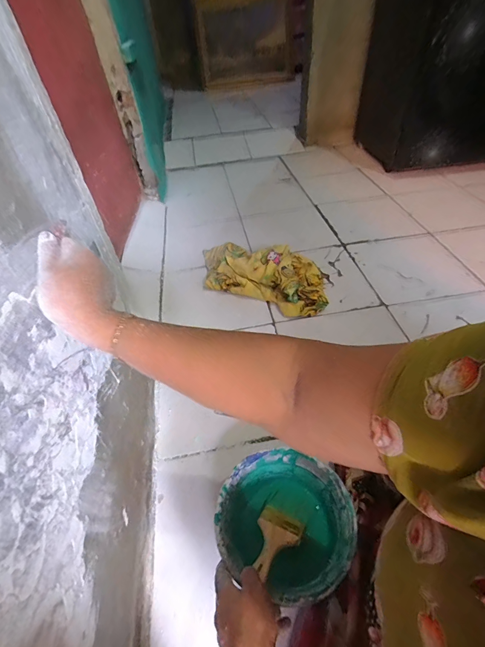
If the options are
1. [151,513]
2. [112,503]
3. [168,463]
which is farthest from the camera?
[168,463]

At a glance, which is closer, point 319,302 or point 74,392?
point 74,392

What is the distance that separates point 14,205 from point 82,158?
0.616m

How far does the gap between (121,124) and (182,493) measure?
4.250 ft

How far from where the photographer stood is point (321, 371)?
0.284m

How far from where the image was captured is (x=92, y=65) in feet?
3.301

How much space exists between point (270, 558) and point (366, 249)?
912 mm

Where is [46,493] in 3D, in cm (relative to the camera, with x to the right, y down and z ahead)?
(-17.7, 15.3, 28.2)

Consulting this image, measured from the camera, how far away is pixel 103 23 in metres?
1.013

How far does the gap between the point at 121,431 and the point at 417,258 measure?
981 mm

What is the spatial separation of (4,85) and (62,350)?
285mm

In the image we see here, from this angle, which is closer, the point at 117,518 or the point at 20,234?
the point at 20,234

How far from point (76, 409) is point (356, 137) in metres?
2.298

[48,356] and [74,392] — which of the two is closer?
[48,356]

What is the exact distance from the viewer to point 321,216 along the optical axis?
4.090ft

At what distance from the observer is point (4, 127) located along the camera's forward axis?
0.314 metres

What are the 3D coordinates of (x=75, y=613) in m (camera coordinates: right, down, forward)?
(-0.158, 0.275, 0.296)

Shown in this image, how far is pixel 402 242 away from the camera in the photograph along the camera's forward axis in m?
1.071

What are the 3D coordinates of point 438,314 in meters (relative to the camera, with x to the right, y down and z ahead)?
(0.512, -0.023, 0.816)

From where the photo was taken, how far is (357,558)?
0.411 metres

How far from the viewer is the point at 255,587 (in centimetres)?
35.3

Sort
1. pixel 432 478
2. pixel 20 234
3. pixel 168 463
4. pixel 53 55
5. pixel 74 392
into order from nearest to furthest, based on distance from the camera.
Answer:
pixel 432 478 → pixel 20 234 → pixel 74 392 → pixel 168 463 → pixel 53 55

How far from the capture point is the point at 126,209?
1088 mm
